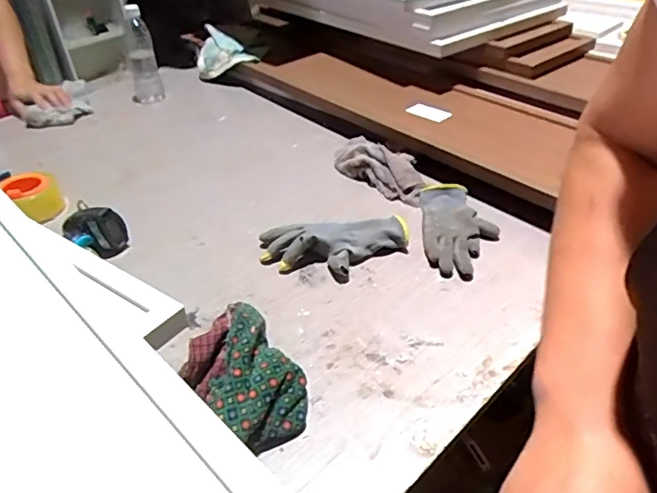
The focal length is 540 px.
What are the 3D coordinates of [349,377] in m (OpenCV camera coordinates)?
(0.023, 0.140, 0.581)

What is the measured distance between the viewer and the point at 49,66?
2.03 metres

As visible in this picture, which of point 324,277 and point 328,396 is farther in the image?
point 324,277

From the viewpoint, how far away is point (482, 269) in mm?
712

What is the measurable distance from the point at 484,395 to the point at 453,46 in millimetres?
674

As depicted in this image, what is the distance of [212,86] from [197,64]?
0.280 ft

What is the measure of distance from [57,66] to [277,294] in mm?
1838

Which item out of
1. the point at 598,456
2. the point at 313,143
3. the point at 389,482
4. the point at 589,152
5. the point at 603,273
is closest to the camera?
the point at 598,456

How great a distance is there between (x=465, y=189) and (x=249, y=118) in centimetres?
46.2

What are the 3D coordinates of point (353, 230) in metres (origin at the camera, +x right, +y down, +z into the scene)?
(0.034, -0.022, 0.750)

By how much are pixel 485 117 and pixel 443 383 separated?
59.1 cm

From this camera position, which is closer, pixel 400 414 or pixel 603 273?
pixel 603 273

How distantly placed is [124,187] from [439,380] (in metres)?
0.56

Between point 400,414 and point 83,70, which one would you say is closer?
point 400,414

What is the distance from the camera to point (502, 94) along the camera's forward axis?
1.02m

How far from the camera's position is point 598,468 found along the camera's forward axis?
269 mm

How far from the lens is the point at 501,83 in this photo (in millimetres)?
1028

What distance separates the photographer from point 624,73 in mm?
338

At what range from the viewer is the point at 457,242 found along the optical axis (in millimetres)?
729

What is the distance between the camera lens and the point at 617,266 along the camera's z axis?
13.09 inches

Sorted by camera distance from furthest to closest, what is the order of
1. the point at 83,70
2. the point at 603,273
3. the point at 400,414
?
the point at 83,70 > the point at 400,414 > the point at 603,273

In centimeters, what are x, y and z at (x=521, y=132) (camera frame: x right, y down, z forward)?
(34.2, -20.2, 96.1)

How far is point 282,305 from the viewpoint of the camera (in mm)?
673
